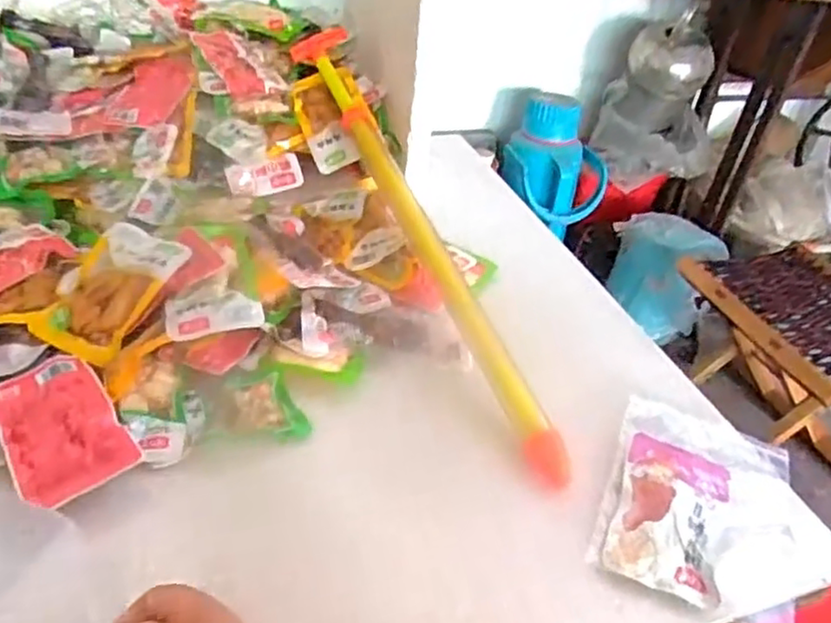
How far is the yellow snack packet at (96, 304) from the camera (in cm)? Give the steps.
Edges: (55, 348), (165, 238)
Actual size ~ 14.0 cm
Size in the image = sqrt((165 - 55)**2 + (348 - 238)**2) = 156 px
Focal length ~ 660 px
Distance from the camera = focal length * actual size / size in the image = 660 * 14.0 / 156 = 59.2 cm
